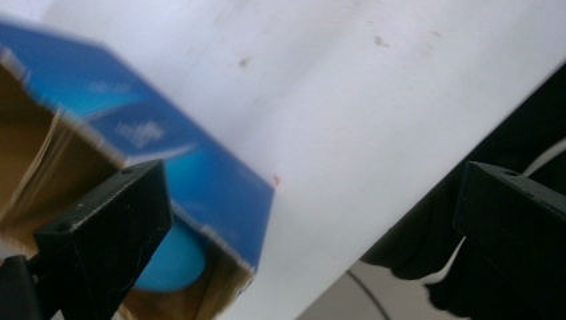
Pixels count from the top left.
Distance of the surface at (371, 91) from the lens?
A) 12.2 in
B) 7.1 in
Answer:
A
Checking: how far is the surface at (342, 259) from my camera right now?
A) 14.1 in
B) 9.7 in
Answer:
A
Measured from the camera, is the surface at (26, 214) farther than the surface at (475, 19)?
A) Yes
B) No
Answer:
B
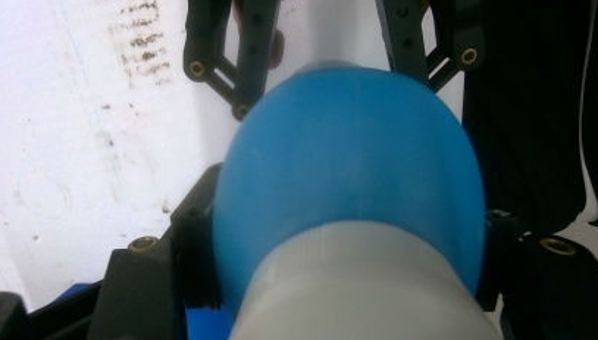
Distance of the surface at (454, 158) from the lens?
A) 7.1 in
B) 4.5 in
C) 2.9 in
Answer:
C
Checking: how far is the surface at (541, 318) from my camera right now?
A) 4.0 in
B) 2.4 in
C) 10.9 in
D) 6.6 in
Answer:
B
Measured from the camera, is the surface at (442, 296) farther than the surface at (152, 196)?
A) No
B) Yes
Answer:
A
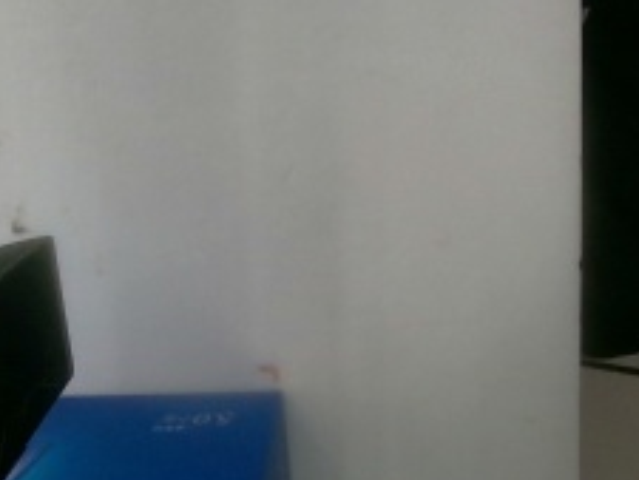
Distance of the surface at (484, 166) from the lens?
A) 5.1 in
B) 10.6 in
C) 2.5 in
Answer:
B
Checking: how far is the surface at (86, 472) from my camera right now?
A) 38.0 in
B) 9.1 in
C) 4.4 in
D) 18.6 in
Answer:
B
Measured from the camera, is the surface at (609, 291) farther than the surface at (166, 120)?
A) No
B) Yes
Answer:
B
